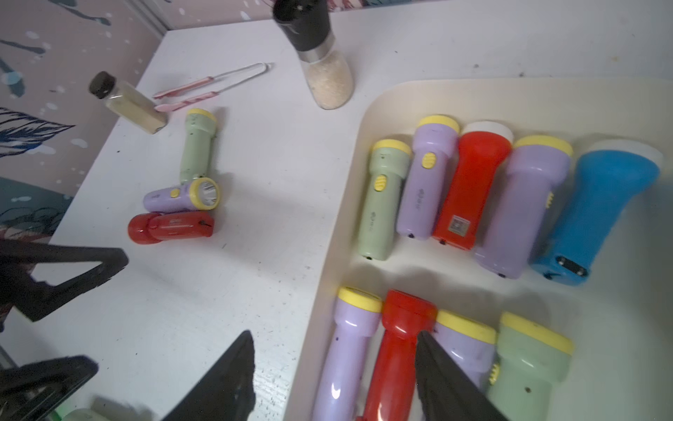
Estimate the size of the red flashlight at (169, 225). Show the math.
Real span ≈ 12.5 cm
Opposite edges: (128, 231), (213, 220)
Span in the image = √((213 - 128)² + (231 - 220)²) = 86 px
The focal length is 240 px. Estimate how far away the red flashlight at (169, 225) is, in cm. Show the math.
Depth = focal length · real span / span in the image = 240 · 12.5 / 86 = 34.9 cm
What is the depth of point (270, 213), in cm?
33.4
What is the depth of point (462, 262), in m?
0.24
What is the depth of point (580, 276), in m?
0.18
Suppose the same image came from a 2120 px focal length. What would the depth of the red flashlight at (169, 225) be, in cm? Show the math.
Depth = focal length · real span / span in the image = 2120 · 12.5 / 86 = 308.1 cm
